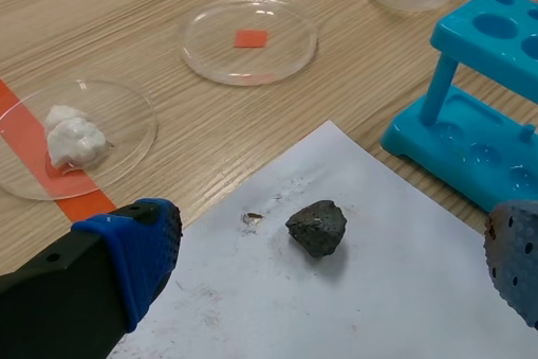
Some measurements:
**Question:** Would getting the petri dish located at (211, 30) to the dark mineral chunk located at (317, 226) involve moving it closer to the camera or farther from the camera?
**Answer:** Closer.

**Question:** Would a person carrying the petri dish located at (211, 30) over to the dark mineral chunk located at (317, 226) have to move it toward the right or the left side of the photo?
**Answer:** Right.

**Question:** With respect to the white paper located at (381, 353), what is the relative position of the dark mineral chunk located at (317, 226) along the camera's left/right, up/down and forward/back axes? In m, please.
**Answer:** Left by 0.025 m, up by 0.051 m and forward by 0.011 m.

